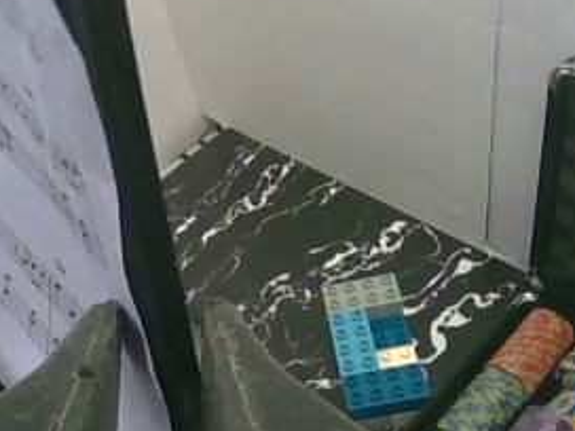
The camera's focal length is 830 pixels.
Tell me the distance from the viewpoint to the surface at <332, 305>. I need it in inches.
28.7

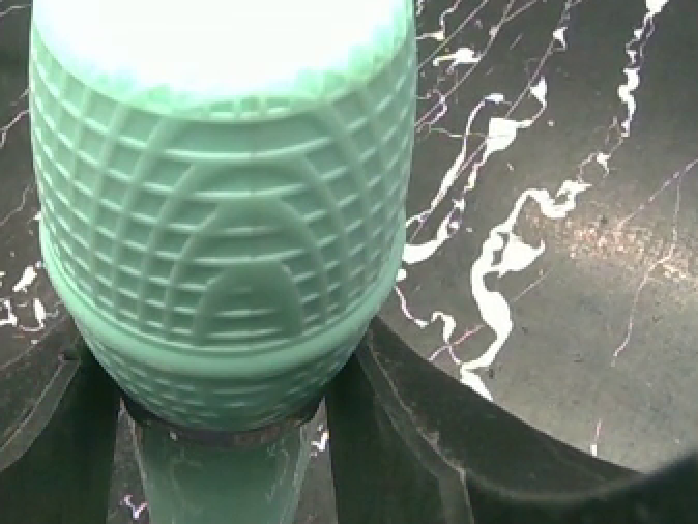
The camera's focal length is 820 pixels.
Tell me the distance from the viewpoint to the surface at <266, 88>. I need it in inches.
2.6

